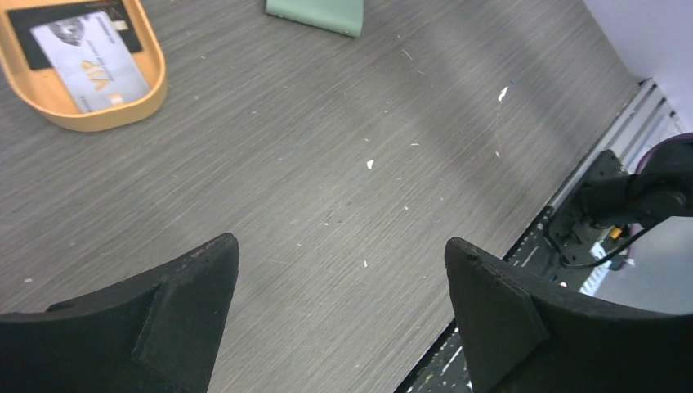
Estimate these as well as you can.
Input: Hand placement for shoving the black card at pixel (27,18) away from the gripper: right or left side of it, from the camera's view?
Output: Right
Input: Should a rope on the white card at pixel (80,41) be pulled leftwards to centre it in the frame?
Output: No
Input: If the camera pans steadily, which direction, left or right, makes the black card at pixel (27,18) drop out of view soonest?
Output: Right
